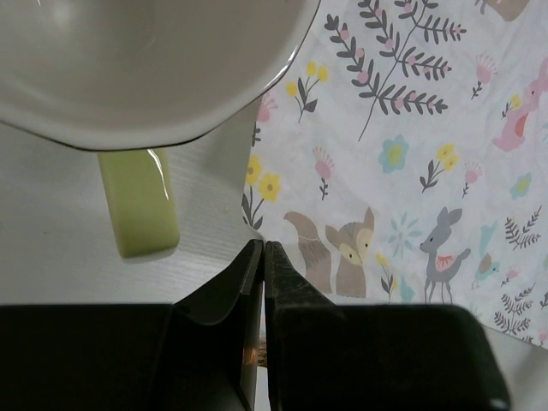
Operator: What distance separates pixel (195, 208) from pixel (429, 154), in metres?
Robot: Somewhere around 0.175 metres.
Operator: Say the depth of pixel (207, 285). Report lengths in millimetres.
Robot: Maybe 93 millimetres.
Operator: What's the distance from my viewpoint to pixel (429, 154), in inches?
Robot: I'd estimate 9.8 inches.
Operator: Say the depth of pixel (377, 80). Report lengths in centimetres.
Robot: Looks like 20.8 centimetres.
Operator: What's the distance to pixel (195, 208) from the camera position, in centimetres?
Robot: That's 18.7 centimetres.
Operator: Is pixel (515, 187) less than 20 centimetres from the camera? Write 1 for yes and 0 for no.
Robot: 0
